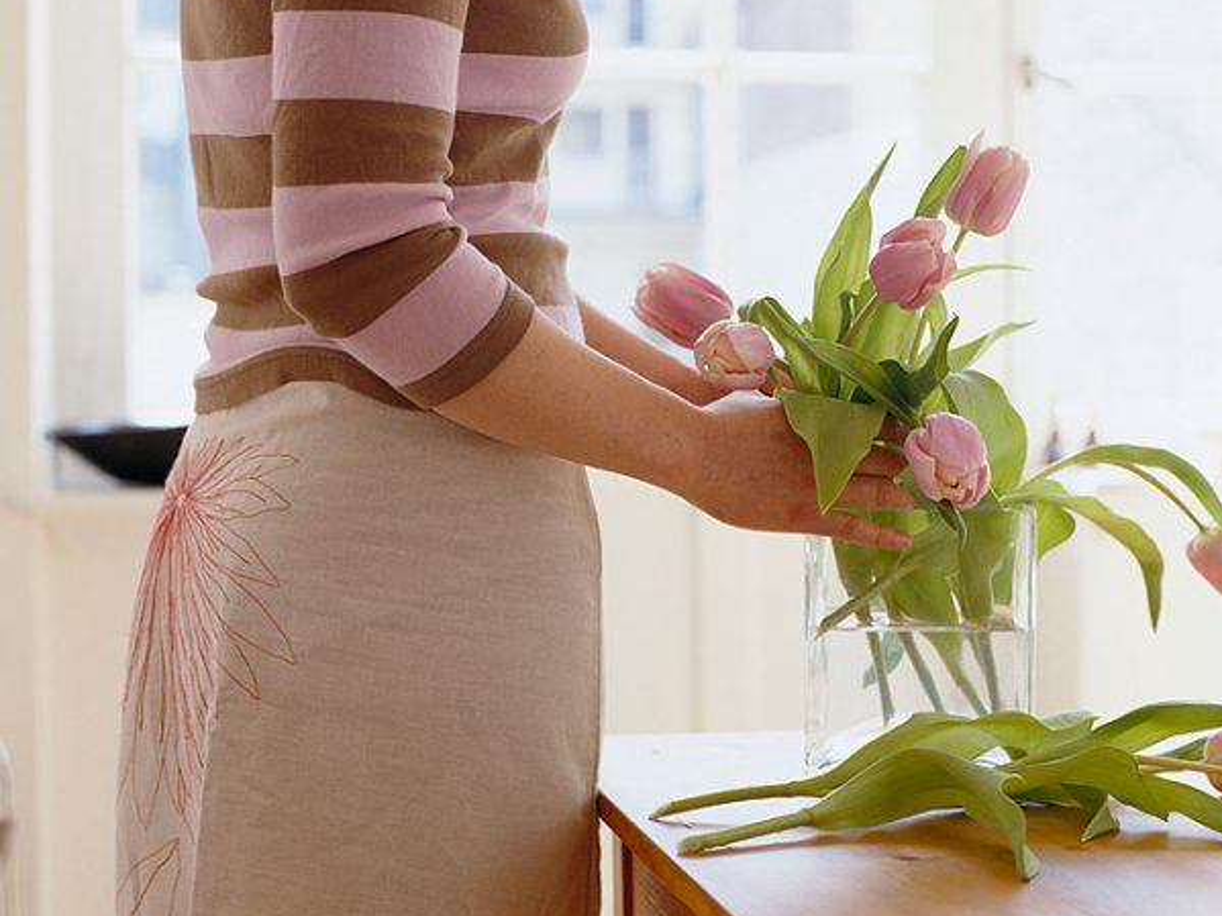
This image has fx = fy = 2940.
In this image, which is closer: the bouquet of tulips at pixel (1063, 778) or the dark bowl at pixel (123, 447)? Going with the bouquet of tulips.
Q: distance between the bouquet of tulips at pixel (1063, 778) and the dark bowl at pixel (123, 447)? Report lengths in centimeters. Somewhere around 168.8 cm.
